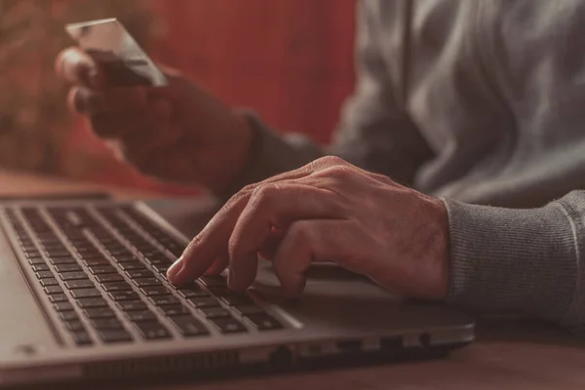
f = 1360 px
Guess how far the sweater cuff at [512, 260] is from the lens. 0.74 meters
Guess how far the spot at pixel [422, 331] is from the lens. 0.69 meters
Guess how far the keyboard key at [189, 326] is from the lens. 0.66 meters
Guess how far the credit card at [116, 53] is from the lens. 0.94 meters
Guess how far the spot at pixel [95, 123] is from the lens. 1.08 meters
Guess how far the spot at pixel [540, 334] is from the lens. 0.75 meters
